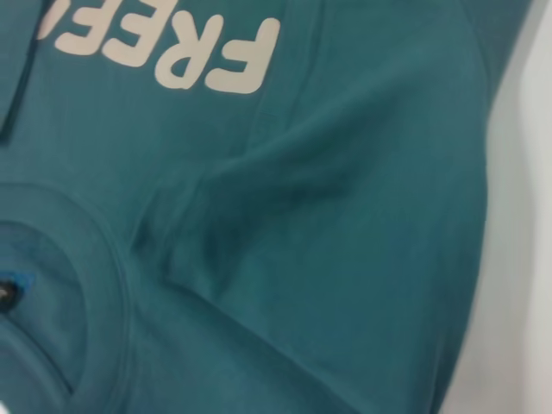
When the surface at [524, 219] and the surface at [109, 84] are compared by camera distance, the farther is the surface at [109, 84].
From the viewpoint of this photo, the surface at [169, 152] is 291 mm away.
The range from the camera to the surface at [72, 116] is 317 mm.
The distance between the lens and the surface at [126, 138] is 301 mm.
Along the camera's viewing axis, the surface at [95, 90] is 320 mm out.
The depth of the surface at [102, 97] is 317 mm.
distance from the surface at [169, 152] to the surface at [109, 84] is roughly 67 mm
